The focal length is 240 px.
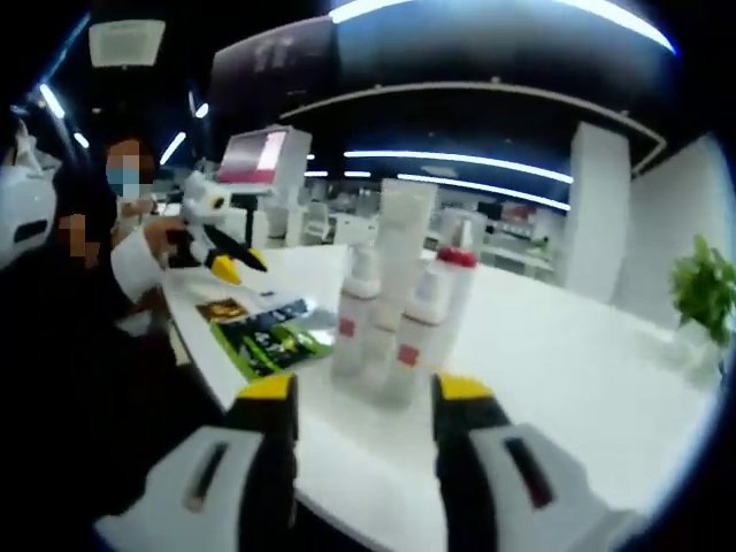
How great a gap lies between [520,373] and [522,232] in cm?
519.9

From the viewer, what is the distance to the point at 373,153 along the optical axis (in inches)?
185.64

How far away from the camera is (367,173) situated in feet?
16.22

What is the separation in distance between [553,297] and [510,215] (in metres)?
4.57

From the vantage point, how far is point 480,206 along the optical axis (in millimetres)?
4433

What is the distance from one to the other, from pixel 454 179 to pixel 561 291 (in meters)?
4.36

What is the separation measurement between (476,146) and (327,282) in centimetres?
448.2

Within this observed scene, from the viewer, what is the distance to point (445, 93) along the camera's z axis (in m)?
2.54

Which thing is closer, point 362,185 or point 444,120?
point 444,120

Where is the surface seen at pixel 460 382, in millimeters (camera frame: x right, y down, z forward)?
(43, 50, 96)

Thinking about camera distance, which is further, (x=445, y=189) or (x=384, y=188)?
(x=445, y=189)

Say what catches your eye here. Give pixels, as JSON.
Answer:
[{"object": "red-capped bottle", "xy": [458, 285]}]

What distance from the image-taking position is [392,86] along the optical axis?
2505mm

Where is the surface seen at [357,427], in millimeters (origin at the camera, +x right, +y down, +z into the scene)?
(-7, 116, 155)

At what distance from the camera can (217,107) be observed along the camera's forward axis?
0.70 meters

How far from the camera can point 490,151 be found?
362.1 centimetres

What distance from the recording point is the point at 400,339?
0.566 feet

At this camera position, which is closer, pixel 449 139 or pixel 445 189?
pixel 449 139
